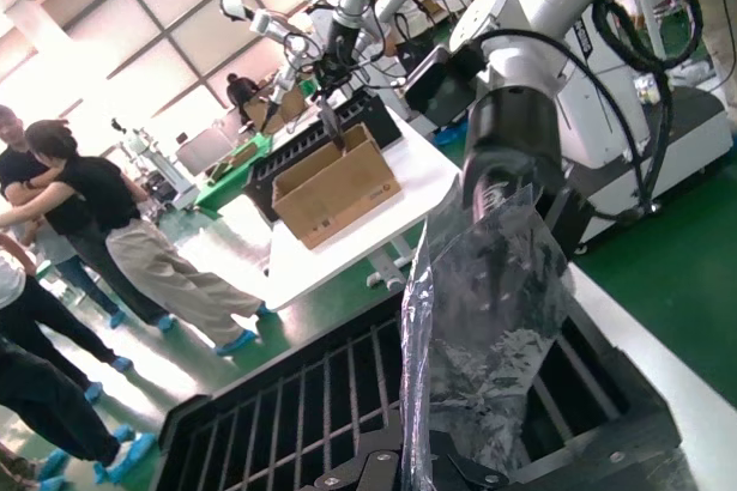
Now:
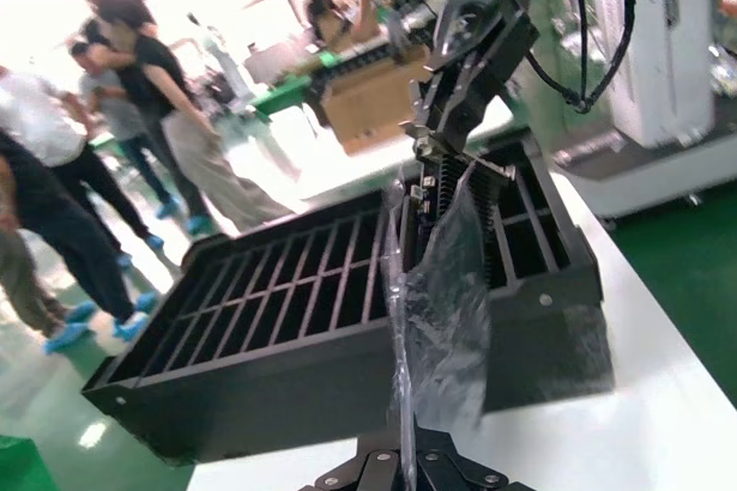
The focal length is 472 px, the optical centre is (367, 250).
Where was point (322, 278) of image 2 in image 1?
[331, 442]
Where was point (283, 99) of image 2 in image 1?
[227, 191]
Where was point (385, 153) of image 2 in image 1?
[349, 242]
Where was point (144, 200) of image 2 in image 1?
[98, 316]
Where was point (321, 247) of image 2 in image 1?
[319, 396]
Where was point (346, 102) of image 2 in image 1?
[296, 196]
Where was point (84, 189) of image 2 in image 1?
[33, 324]
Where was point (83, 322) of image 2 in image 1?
[57, 475]
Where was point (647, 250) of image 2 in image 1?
[626, 267]
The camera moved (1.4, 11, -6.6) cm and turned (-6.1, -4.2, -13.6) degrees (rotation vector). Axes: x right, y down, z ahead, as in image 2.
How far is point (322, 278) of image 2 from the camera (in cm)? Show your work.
Same point in image 1: (331, 442)
Lens distortion: small
Without the rotation = (331, 442) rotated by (6.1, 4.2, 13.6) degrees = (330, 376)
Parallax in y = 376 - 278 = 98 px
Pixels from centre = 376 - 250 = 126 px
Depth = (focal length * move down - pixels from centre * move ahead) / parallax = (472 * 11 - 126 * (-6.6)) / 98 = (5192 - (-831.6)) / 98 = 6023.6 / 98 = 61.5 cm
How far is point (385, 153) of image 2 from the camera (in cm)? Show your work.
Same point in image 1: (349, 242)
Lens distortion: small
Without the rotation = (349, 242) rotated by (6.1, 4.2, 13.6) degrees = (392, 192)
Parallax in y = 192 - 153 = 39 px
Pixels from centre = 192 - 250 = -58 px
Depth = (focal length * move down - pixels from centre * move ahead) / parallax = (472 * 11 - (-58) * (-6.6)) / 39 = (5192 - 382.8) / 39 = 4809.2 / 39 = 123.3 cm
